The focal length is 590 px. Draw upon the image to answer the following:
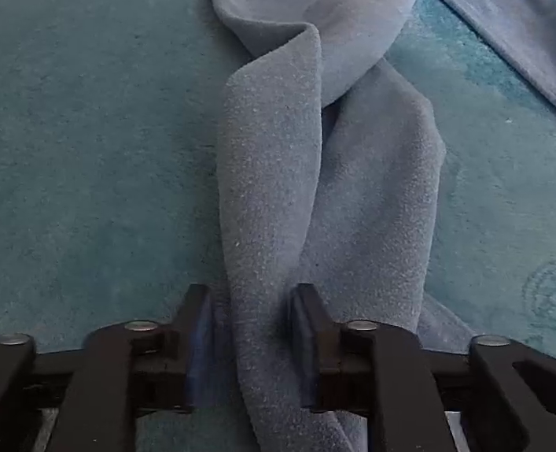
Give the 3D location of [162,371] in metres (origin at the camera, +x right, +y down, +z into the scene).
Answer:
(-0.019, 0.024, 0.094)

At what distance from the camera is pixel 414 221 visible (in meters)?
0.191

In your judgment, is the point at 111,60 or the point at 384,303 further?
the point at 111,60

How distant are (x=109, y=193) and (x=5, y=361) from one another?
11.0cm

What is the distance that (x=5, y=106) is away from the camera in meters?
0.199

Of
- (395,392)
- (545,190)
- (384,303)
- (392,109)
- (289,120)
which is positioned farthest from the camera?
(545,190)

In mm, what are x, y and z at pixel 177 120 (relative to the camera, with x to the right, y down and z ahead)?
(-38, -40, 219)

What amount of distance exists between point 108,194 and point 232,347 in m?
0.069

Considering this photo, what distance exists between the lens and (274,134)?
190mm

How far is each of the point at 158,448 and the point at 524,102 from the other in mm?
260

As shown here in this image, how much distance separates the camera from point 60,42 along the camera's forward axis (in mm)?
228

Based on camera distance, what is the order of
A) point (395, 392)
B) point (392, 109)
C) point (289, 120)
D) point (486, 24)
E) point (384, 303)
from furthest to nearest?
point (486, 24) → point (392, 109) → point (289, 120) → point (384, 303) → point (395, 392)

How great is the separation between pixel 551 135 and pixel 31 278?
257 mm

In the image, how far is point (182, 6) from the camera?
26.8 cm

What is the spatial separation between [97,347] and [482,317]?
0.146 m

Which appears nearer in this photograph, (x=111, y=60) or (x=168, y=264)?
(x=168, y=264)

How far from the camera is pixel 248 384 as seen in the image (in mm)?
149

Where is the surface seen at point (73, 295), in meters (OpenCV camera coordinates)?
(-0.059, 0.021, 0.164)

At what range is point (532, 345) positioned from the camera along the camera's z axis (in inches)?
7.84

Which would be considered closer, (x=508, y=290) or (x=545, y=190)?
(x=508, y=290)

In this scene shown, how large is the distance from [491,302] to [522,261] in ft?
0.104

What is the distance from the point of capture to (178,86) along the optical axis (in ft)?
0.759

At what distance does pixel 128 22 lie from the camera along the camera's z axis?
0.819 feet
